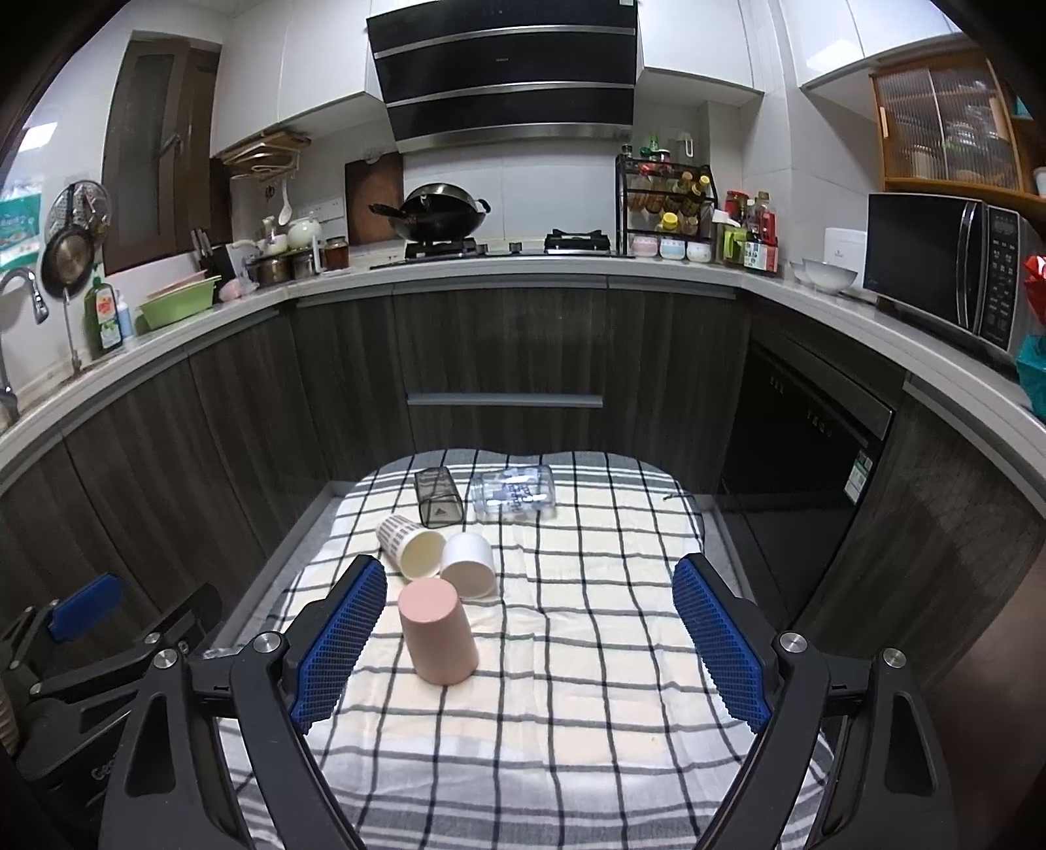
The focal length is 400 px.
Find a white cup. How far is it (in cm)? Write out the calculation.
Pixel: (466, 565)
Edges: (440, 565), (493, 565)
Span in pixels = 493 - 440 = 53 px
Physical span ≈ 6.2 cm
Distance = focal length · physical span / span in pixels = 400 · 6.2 / 53 = 46.8 cm
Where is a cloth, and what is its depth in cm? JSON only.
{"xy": [590, 730], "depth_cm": 32.1}
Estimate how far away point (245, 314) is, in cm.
85.3
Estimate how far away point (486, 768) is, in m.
0.289
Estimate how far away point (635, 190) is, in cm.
110.9
